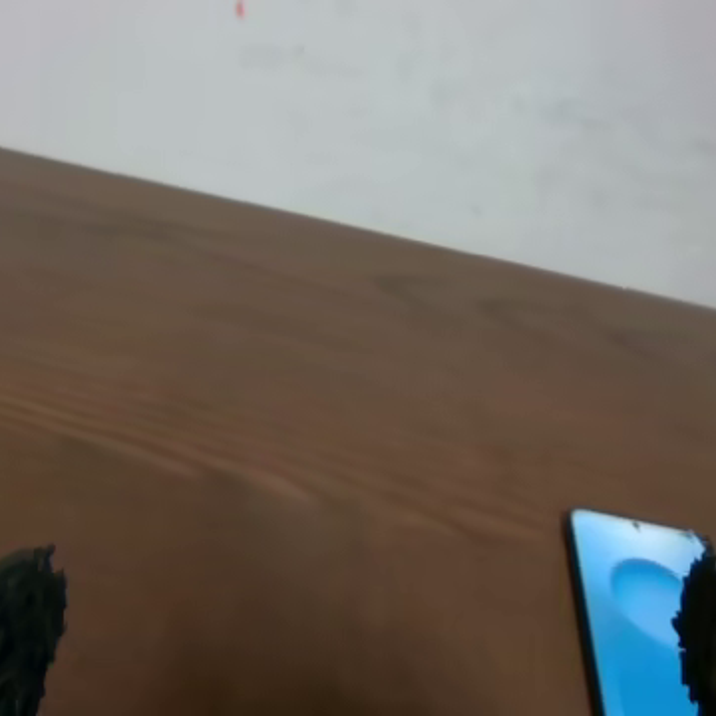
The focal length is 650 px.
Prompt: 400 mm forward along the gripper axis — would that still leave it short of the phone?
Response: Nope

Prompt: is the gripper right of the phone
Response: Nope

